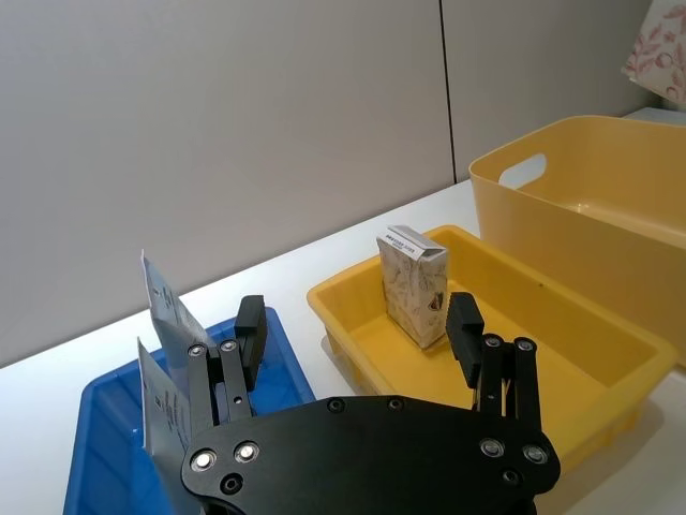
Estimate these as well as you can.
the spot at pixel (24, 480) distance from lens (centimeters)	37.1
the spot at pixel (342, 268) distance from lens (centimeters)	56.8
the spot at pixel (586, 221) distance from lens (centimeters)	33.6
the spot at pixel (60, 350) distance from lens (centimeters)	50.5
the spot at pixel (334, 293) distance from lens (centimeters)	41.9
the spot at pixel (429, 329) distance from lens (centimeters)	39.8
